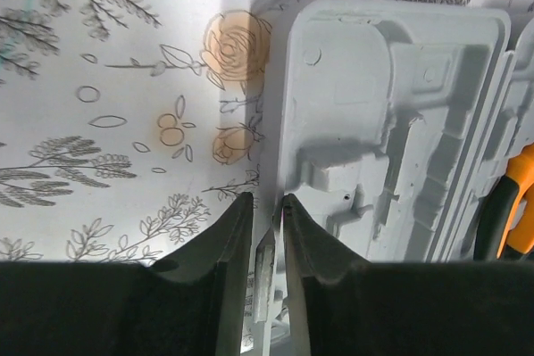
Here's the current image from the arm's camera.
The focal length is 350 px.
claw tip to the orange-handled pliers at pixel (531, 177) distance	19.9cm
